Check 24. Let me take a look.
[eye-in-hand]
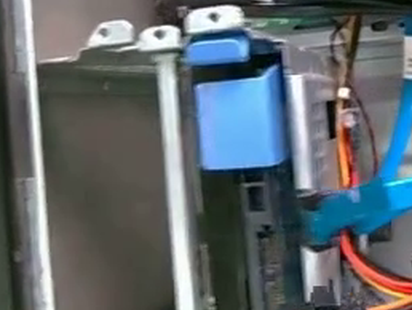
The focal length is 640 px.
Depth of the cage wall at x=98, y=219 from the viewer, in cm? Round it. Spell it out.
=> Twenty-seven centimetres
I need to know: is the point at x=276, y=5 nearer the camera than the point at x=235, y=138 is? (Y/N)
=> N
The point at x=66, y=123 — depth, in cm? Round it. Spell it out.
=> Twenty-five centimetres
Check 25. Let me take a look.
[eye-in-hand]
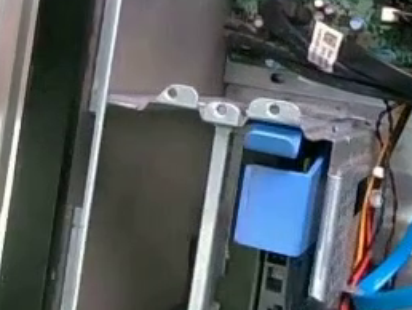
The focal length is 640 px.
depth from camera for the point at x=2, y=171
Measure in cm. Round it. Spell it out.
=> Forty-five centimetres
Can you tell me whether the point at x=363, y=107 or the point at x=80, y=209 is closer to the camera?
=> The point at x=80, y=209
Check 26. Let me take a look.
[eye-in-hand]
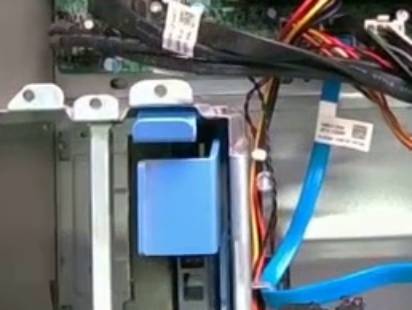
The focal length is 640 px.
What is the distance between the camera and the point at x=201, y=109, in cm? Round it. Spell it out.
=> Eighteen centimetres
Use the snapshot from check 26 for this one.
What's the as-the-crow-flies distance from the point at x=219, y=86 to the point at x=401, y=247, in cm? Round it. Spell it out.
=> Thirteen centimetres
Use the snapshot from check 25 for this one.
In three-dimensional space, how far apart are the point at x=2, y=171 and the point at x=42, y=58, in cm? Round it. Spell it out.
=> Twenty-five centimetres
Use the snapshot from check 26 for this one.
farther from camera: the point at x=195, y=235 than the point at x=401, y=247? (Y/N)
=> N
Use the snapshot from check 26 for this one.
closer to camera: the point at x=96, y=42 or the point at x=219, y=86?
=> The point at x=96, y=42
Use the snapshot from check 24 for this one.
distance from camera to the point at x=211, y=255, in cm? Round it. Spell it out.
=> Twenty centimetres
